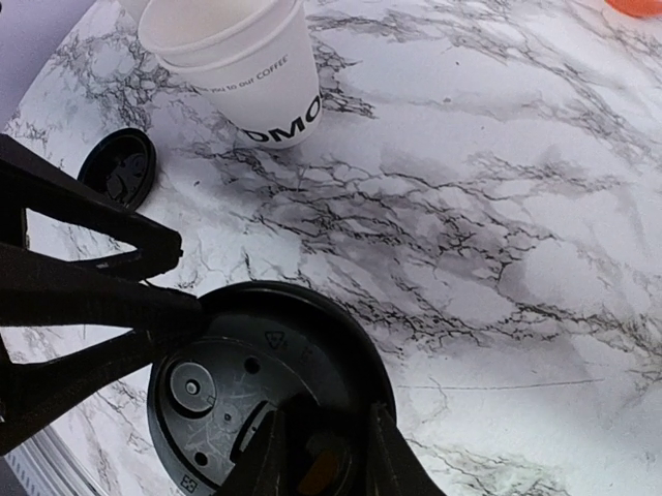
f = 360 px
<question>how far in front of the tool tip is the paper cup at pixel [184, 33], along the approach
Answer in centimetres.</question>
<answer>Around 10.6 centimetres to go.</answer>
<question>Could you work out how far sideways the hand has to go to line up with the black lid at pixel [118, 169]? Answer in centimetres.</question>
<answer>Roughly 18.8 centimetres left.</answer>
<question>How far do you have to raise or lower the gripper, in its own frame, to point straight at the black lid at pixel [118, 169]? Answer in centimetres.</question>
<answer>Shift 2.4 centimetres up.</answer>
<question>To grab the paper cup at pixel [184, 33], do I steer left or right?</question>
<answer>Left, judging by the image.</answer>
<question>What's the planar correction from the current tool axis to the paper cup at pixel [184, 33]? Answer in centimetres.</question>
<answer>Go 6.5 centimetres left and 11.6 centimetres up.</answer>
